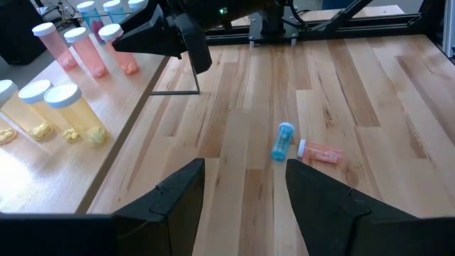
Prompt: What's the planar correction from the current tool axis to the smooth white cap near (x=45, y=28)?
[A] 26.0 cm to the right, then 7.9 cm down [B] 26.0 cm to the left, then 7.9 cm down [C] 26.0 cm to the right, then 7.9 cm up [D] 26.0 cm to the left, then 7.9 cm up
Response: D

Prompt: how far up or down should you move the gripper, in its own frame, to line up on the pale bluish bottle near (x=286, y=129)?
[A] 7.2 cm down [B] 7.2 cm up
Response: A

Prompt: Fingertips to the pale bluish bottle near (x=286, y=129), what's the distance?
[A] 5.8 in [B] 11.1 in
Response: B

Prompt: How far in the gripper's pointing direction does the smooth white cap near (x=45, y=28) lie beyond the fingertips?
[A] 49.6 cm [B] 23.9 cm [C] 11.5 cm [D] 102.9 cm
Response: B

